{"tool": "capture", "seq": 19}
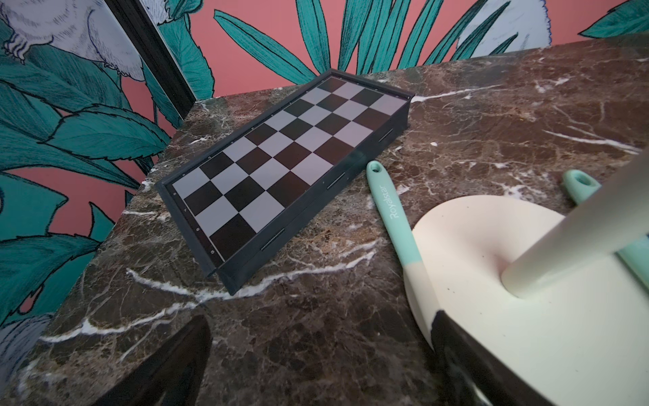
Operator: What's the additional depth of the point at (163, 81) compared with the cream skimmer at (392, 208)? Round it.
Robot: 8 inches
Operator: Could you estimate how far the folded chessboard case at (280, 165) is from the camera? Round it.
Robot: 8 inches
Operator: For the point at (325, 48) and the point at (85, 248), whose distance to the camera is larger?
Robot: the point at (325, 48)
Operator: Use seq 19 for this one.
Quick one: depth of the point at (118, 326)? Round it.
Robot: 7 inches
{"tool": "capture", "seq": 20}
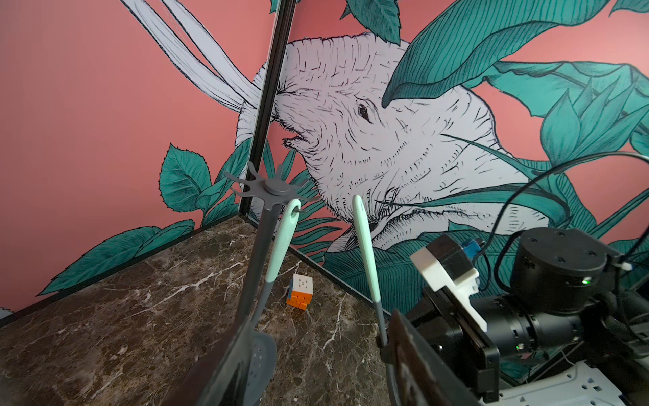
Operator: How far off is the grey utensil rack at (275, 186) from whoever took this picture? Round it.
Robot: 9 inches
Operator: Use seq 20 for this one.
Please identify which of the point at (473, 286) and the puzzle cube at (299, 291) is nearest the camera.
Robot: the point at (473, 286)
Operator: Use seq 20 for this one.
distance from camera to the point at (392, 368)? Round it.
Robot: 3 inches
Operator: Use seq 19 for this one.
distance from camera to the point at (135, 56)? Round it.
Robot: 14 inches
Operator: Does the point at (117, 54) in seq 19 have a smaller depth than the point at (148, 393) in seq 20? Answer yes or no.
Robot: yes
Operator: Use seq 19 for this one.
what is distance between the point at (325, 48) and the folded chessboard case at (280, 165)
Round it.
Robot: 10 inches
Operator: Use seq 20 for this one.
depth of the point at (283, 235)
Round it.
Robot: 9 inches
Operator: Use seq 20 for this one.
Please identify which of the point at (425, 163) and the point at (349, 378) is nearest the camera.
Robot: the point at (349, 378)
